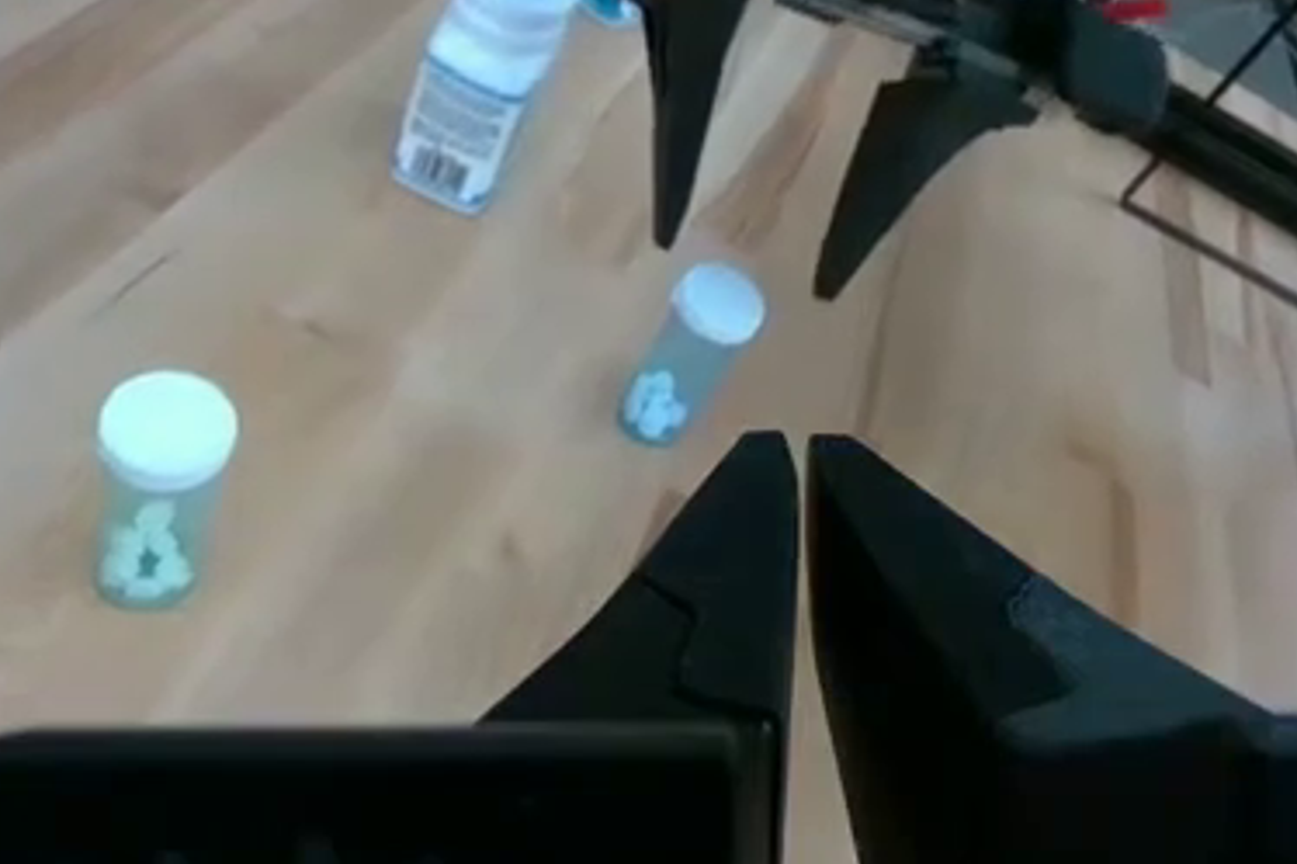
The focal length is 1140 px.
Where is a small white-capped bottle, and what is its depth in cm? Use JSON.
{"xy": [716, 310], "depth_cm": 33.4}
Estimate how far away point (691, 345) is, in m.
0.34
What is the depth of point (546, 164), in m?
0.45
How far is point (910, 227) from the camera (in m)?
0.52
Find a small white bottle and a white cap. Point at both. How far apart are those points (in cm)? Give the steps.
Small white bottle: at (494, 43), depth ≈ 36.2 cm
White cap: at (171, 414), depth ≈ 23.7 cm
Difference in the image plane ≈ 11.5 cm
Depth difference = 36.2 − 23.7 = 12.5 cm
Straight-line distance = √(difference in the image plane² + depth difference²) = √(11.5² + 12.5²) = 17.0 cm
